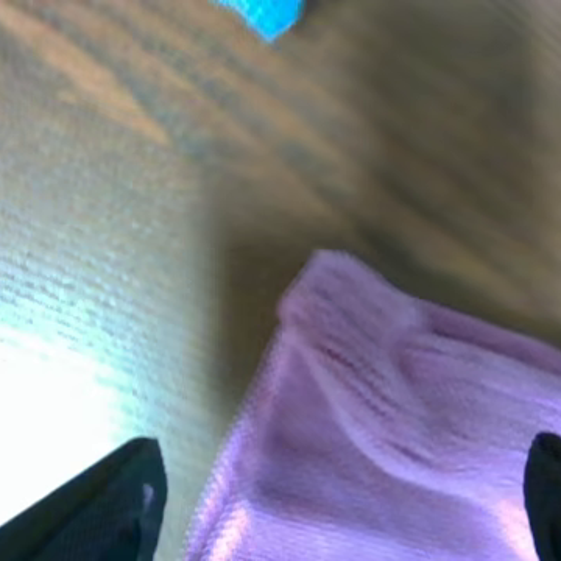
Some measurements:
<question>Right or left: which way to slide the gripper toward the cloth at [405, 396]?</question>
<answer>right</answer>
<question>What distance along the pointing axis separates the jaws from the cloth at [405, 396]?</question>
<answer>7.5 cm</answer>
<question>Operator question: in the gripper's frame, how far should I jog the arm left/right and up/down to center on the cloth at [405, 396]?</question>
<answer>2.6 cm right; 4.5 cm down</answer>
